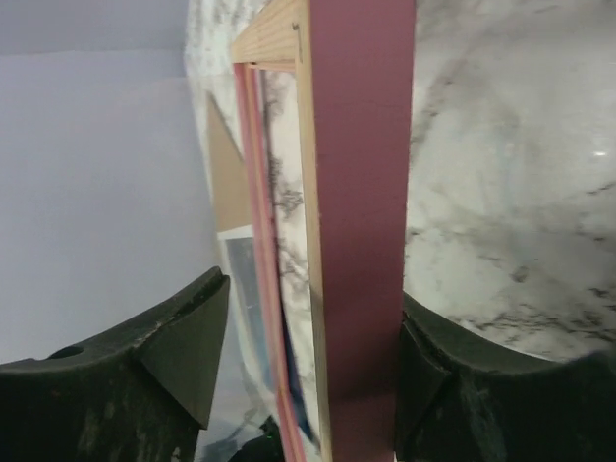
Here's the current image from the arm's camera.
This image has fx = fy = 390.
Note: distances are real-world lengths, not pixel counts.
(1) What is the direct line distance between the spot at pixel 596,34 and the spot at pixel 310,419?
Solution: ~45.7 cm.
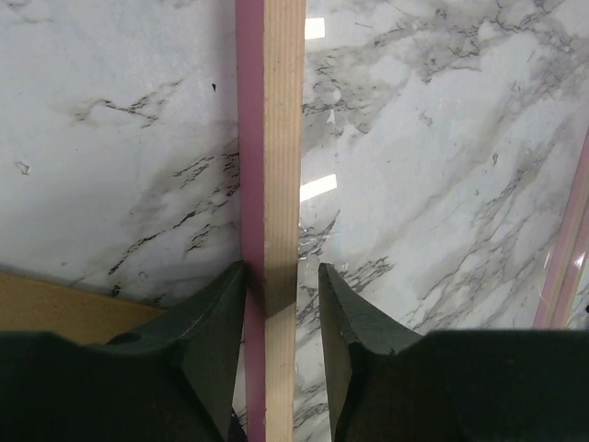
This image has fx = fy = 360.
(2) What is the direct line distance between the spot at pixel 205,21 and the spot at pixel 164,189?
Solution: ~5.7 cm.
